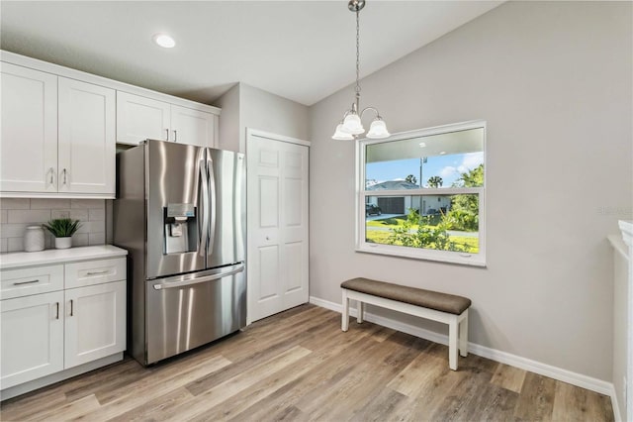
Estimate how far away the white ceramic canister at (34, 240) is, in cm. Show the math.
Endpoints: (34, 225), (34, 251)
True size ≈ 21.8 cm
Apparent size = 251 − 225 = 26 px
Focal length ≈ 300 px
Distance from the camera = focal length × true size ÷ apparent size = 300 × 21.8 ÷ 26 = 251.5 cm
